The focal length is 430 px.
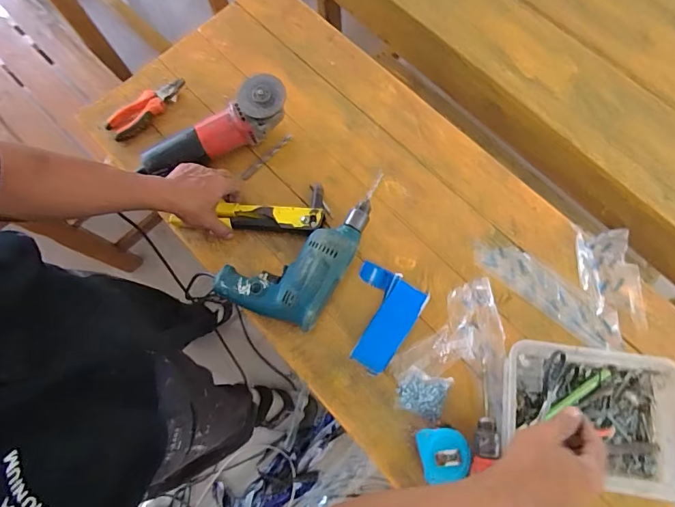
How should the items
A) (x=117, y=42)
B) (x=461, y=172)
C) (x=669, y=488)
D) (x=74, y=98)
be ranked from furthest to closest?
1. (x=117, y=42)
2. (x=74, y=98)
3. (x=461, y=172)
4. (x=669, y=488)

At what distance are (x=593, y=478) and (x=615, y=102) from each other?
0.621 meters

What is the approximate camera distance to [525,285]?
0.649 metres

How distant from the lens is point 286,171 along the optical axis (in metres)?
0.754

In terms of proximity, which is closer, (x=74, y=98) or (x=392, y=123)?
(x=392, y=123)

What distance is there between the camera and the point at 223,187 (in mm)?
661

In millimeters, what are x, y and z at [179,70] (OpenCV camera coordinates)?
(-298, -345, 821)

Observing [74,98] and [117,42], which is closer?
[74,98]

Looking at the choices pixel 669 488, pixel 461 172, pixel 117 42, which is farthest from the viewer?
pixel 117 42

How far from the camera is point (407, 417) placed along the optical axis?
61.5cm

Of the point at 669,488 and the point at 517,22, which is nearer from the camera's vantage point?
the point at 669,488

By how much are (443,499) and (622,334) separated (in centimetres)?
39.2

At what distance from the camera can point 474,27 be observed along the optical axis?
0.768 meters

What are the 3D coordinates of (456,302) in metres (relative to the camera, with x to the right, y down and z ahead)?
(0.181, 0.074, 0.661)

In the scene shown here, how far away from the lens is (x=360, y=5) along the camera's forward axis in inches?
36.81

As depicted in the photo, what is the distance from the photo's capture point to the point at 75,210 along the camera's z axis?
49.6cm

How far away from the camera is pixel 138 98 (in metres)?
0.784

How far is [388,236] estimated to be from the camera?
696 mm

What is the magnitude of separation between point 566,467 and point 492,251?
1.039ft

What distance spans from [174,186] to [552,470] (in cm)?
56.5

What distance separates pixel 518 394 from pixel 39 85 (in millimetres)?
1431

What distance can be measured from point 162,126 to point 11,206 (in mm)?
387

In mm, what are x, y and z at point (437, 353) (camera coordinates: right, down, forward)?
(145, 146, 632)
